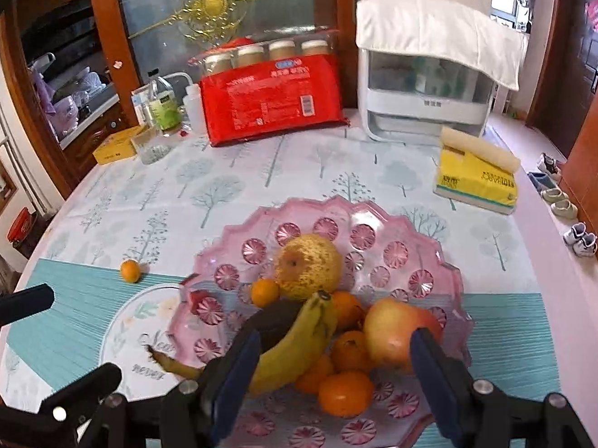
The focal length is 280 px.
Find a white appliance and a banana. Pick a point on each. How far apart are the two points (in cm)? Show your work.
White appliance: pixel (427, 32), depth ≈ 30.6 cm
Banana: pixel (296, 352), depth ≈ 20.0 cm
Offset across the image ≈ 46.0 cm
Depth offset = 30.6 - 20.0 = 10.6 cm
Straight-line distance = √(offset across the image² + depth offset²) = √(46.0² + 10.6²) = 47.2 cm
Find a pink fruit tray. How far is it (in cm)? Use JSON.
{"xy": [282, 428], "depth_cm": 19.6}
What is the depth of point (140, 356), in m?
0.268
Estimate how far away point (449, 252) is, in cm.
34.8
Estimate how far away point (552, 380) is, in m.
0.231
